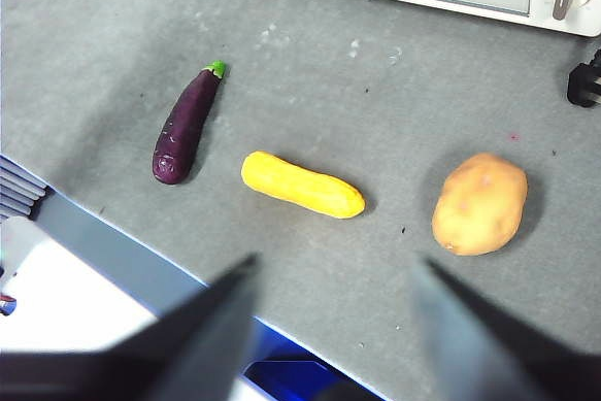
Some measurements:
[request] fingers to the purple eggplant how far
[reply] 0.405 m
